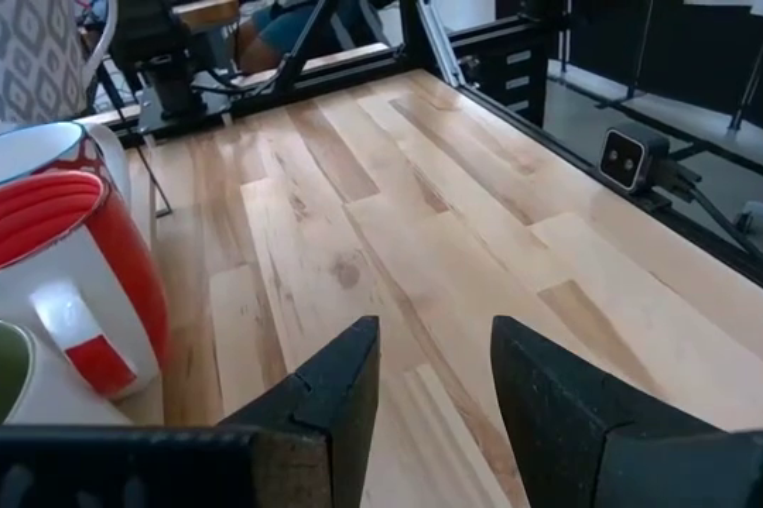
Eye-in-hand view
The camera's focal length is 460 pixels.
claw tip to the mug at (50,267) distance: 168 millimetres
